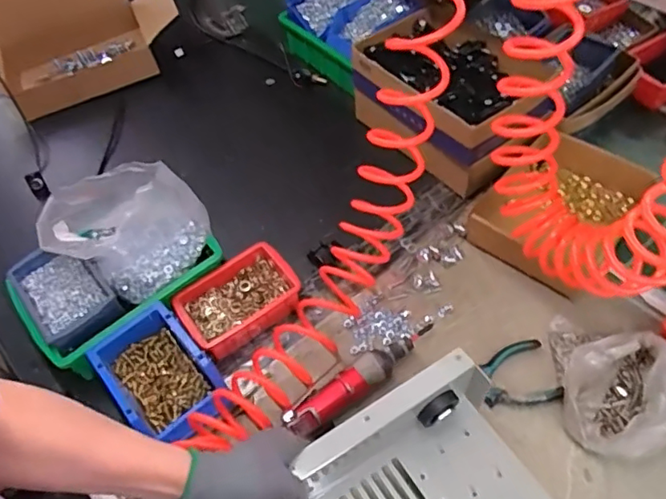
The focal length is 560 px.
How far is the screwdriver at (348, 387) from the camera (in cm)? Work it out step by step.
Edge pixels: (291, 430), (433, 323)
Physical size across the view ~ 21.3 cm
Size in pixels = sqrt((433 - 291)**2 + (430 - 323)**2) = 178 px
Depth = focal length * physical size / size in pixels = 560 * 21.3 / 178 = 67.0 cm
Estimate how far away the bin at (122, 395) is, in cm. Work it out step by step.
Edge pixels: (115, 331), (192, 436)
Physical size across the view ~ 15.4 cm
Size in pixels = sqrt((192 - 115)**2 + (436 - 331)**2) = 130 px
Depth = focal length * physical size / size in pixels = 560 * 15.4 / 130 = 66.3 cm
